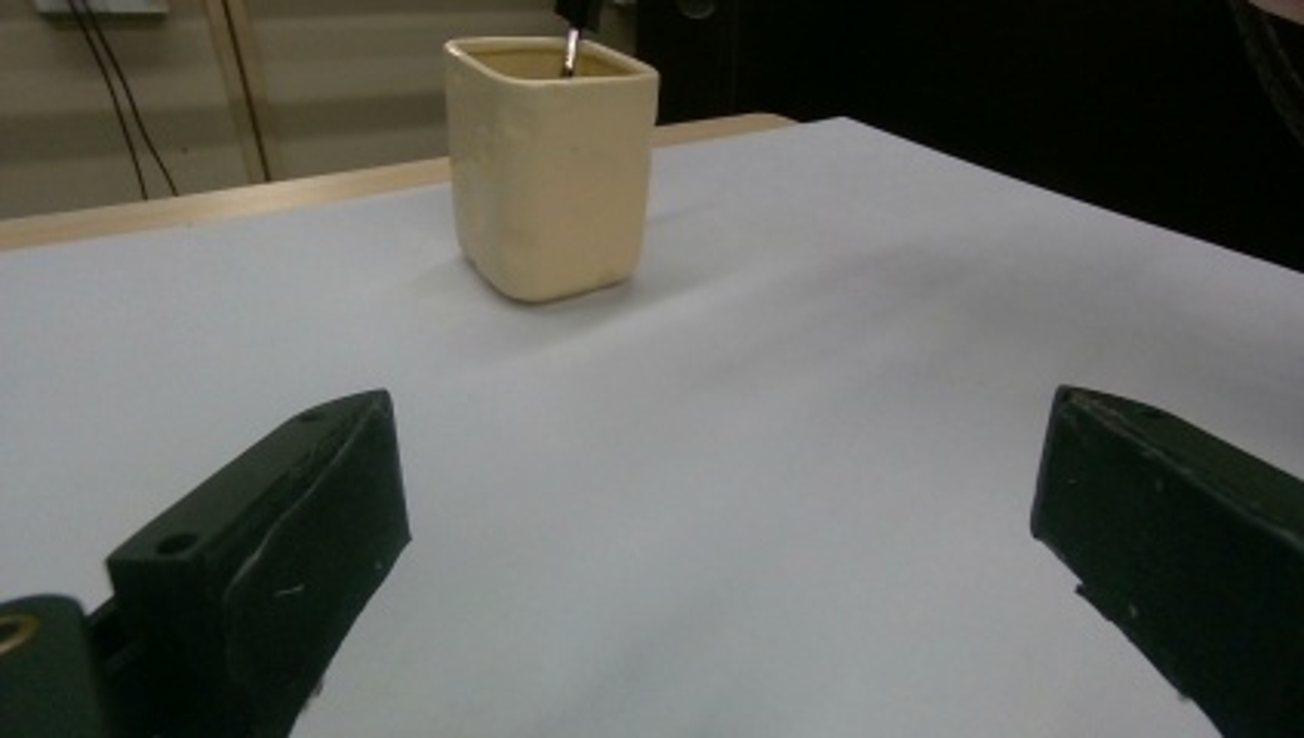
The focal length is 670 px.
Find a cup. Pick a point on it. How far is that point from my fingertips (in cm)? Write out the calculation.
Where the fingertips would meet: pixel (710, 413), depth ≈ 11.4 cm
Cup: pixel (548, 133), depth ≈ 28.1 cm
Forward = object depth - fingertip depth = 28.1 - 11.4 = 16.7 cm
Right of the fingertips ≈ -5.4 cm
Down from the fingertips ≈ -10.7 cm
Distance = sqrt(forward^2 + right^2 + down^2) = sqrt(16.7^2 + (-5.4)^2 + (-10.7)^2) = 20.6 cm
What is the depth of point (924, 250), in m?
0.443
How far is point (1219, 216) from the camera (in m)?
0.878
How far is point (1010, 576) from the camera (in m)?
0.228
